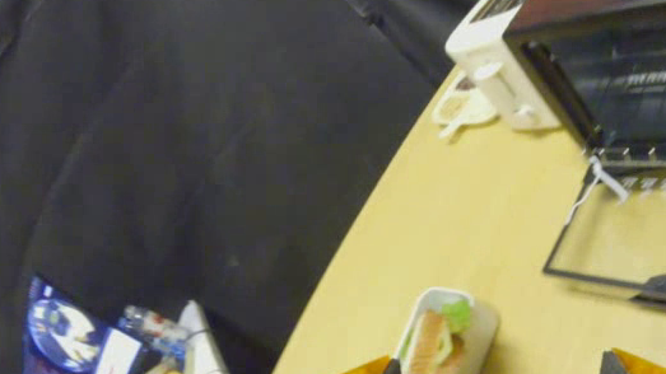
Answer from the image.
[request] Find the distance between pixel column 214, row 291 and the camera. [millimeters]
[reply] About 1033 millimeters from the camera.
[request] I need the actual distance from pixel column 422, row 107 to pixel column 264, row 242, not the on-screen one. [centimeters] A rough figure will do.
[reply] It comes to 57 centimeters.
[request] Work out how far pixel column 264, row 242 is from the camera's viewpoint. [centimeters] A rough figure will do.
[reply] Around 106 centimeters.
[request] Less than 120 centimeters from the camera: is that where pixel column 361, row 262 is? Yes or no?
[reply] yes
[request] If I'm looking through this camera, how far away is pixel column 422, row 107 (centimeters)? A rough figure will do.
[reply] That's 108 centimeters.
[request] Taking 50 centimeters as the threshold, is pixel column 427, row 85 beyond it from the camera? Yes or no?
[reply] yes
